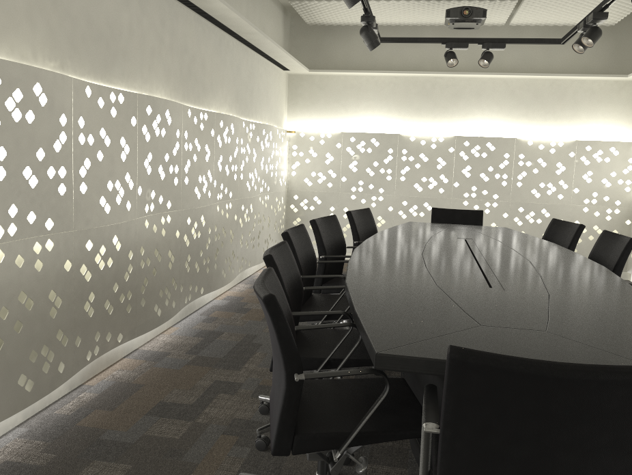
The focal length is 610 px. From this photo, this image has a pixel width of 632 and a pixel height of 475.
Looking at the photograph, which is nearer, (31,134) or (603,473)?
(603,473)

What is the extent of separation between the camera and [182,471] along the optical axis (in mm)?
2139

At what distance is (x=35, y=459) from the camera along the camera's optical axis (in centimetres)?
217

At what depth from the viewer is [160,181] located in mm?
3476

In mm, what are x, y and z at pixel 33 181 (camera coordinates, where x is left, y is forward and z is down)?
(1136, 2426, -225)

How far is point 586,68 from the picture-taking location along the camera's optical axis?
615cm

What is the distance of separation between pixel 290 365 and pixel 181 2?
282cm

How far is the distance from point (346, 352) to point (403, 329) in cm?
68

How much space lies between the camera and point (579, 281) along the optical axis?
8.22 ft

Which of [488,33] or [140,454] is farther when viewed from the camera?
[488,33]

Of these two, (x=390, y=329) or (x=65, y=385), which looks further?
(x=65, y=385)

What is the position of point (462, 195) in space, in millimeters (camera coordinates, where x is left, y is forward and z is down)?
(-1541, 6383, -446)

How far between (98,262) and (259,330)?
135 centimetres

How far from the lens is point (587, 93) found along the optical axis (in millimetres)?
6173

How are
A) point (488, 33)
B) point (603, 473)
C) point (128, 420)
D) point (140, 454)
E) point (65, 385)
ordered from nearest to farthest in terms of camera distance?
1. point (603, 473)
2. point (140, 454)
3. point (128, 420)
4. point (65, 385)
5. point (488, 33)

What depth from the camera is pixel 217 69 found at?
14.6 feet

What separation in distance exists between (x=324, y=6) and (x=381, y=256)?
342 centimetres

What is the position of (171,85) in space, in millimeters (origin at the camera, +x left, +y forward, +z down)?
(878, 3668, -922)

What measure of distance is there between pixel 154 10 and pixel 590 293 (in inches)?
105

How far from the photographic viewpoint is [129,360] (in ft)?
10.6

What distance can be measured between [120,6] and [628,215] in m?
5.25

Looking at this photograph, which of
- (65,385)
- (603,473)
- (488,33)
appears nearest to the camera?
(603,473)

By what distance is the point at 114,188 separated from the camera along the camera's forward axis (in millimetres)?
2926
